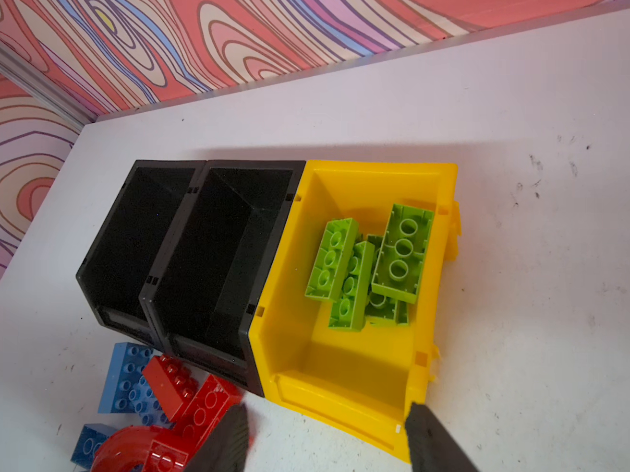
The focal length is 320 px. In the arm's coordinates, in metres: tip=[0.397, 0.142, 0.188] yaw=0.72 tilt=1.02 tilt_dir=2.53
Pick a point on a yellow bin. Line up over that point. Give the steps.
Yellow bin: at (354, 365)
Going straight down, the gripper lands at: (417, 432)
Gap right in the image ~ -0.046 m
Gap up in the image ~ 0.047 m
Image right, in the arm's axes = (cos(yaw), sin(yaw)) = (cos(0.72), sin(0.72)) = (0.752, 0.659)
Image up, in the arm's axes = (-sin(yaw), cos(yaw)) = (-0.659, 0.752)
Move = gap right * image right + gap up * image up = -0.046 * (0.752, 0.659) + 0.047 * (-0.659, 0.752) = (-0.066, 0.005) m
New position = tip + move = (0.397, 0.142) + (-0.066, 0.005) = (0.331, 0.147) m
Distance to move = sqrt((-0.066)**2 + 0.005**2) = 0.066 m
Already lined up (within 0.02 m)? 0.066 >= 0.02, so no
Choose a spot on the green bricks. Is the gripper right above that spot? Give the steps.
Green bricks: at (401, 251)
Going straight down, the gripper lands at: (417, 432)
Gap right in the image ~ 0.010 m, after correcting for the viewing angle (in raw pixels, the point is left of the landing spot)
Gap up in the image ~ 0.111 m
Image right, in the arm's axes = (cos(yaw), sin(yaw)) = (cos(0.72), sin(0.72)) = (0.752, 0.659)
Image up, in the arm's axes = (-sin(yaw), cos(yaw)) = (-0.659, 0.752)
Move = gap right * image right + gap up * image up = 0.010 * (0.752, 0.659) + 0.111 * (-0.659, 0.752) = (-0.066, 0.090) m
New position = tip + move = (0.397, 0.142) + (-0.066, 0.090) = (0.331, 0.232) m
Distance to move = sqrt((-0.066)**2 + 0.090**2) = 0.112 m
Lined up (within 0.02 m)? 0.112 >= 0.02, so no
